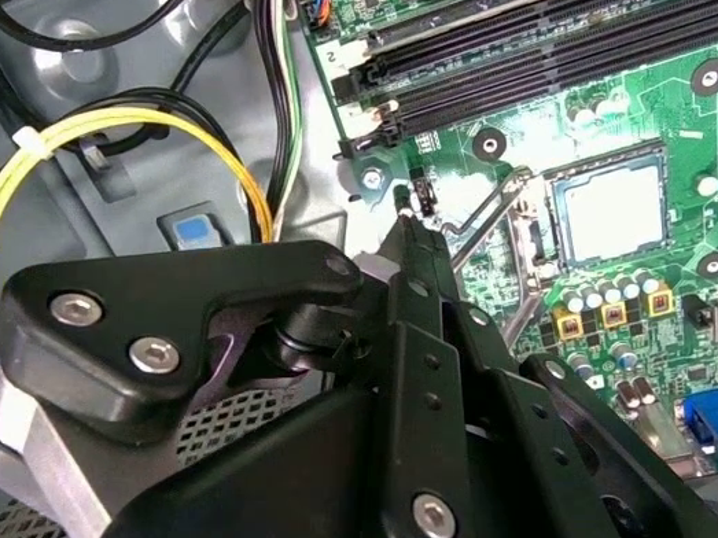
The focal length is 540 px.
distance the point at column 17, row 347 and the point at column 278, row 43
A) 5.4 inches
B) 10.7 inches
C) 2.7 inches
A
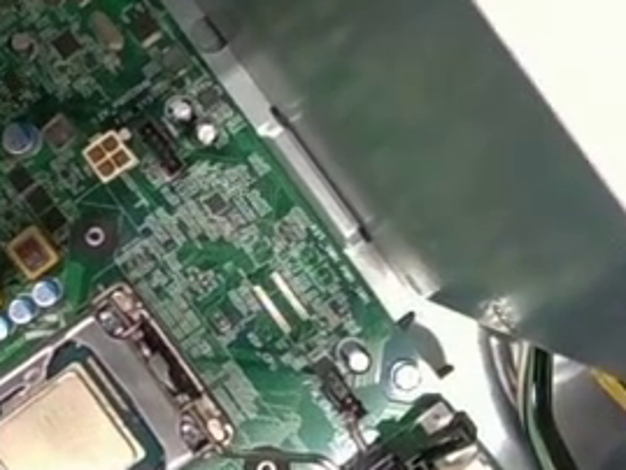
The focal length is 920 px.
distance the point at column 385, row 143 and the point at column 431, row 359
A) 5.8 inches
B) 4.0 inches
B
